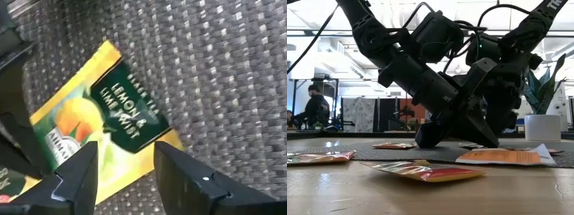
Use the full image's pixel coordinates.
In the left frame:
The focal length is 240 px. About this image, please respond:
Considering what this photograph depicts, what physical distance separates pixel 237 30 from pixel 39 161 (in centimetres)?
12.3

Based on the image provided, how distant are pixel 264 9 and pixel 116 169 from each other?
0.323 ft

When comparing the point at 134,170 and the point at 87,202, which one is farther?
the point at 134,170

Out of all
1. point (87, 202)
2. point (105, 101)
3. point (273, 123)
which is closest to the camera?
point (87, 202)

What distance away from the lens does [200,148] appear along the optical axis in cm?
11.5

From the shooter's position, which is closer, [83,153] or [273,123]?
[83,153]

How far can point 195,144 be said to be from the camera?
11.6 centimetres

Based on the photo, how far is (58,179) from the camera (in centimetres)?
6.6

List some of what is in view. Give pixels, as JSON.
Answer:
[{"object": "lemon sachet", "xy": [94, 137]}]

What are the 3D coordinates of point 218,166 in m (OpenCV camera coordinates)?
(0.033, 0.027, 0.113)

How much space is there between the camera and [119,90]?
0.414ft

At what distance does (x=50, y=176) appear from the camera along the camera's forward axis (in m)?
0.07

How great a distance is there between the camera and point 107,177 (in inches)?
4.91

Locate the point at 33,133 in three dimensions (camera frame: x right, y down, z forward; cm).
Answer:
(-5.9, 1.4, 12.0)

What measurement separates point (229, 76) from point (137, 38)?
4.7cm

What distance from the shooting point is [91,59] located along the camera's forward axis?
0.435 feet

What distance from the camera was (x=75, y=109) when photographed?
13.4 cm

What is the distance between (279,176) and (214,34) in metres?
0.07
